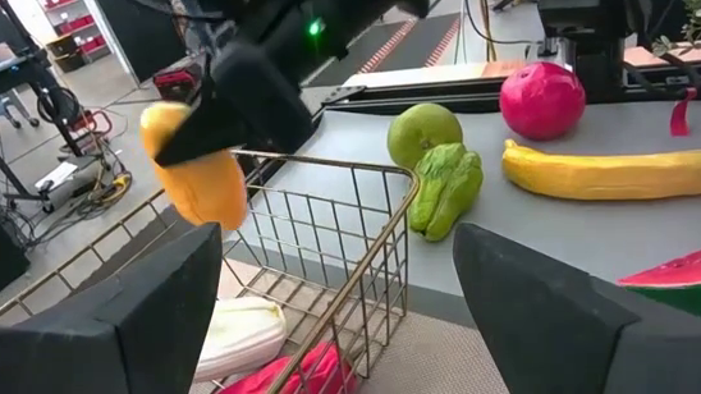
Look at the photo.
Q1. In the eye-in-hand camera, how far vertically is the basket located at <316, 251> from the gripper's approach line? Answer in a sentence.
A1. In the eye-in-hand camera, the up/down gap between the gripper's aim and the basket located at <316, 251> is 0.164 meters down.

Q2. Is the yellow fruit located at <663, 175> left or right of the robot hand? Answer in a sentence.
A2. To center on the yellow fruit located at <663, 175>, the arm must translate right.

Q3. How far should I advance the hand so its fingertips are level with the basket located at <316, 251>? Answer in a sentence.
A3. The along-axis distance from the fingertips to the basket located at <316, 251> works out to 0.264 meters.

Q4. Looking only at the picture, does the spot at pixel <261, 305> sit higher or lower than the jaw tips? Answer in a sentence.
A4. In the picture, the spot at pixel <261, 305> appears lower than the jaw tips.

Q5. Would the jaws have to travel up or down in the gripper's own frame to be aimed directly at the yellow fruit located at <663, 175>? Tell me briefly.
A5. Shift down.

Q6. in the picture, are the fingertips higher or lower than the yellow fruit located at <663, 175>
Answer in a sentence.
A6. In the picture, the fingertips appear lower than the yellow fruit located at <663, 175>.

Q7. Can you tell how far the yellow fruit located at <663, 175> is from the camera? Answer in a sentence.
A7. The photo places the yellow fruit located at <663, 175> at a depth of 0.322 meters.

